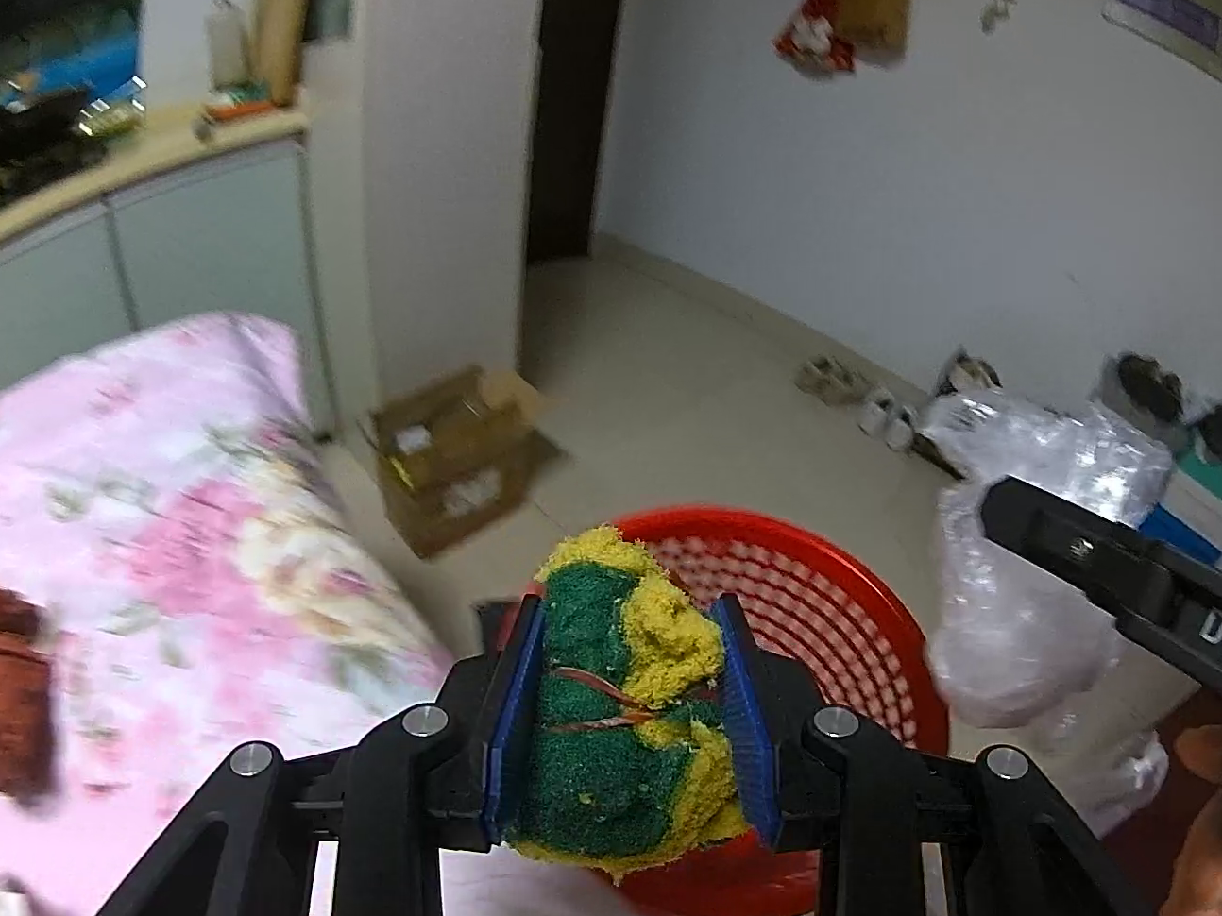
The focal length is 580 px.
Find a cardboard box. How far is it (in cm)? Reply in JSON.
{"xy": [454, 447], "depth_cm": 99.1}
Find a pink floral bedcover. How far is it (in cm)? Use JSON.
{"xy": [140, 489], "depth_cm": 23.1}
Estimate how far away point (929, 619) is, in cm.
110.3
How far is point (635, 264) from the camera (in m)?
2.275
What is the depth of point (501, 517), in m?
1.168
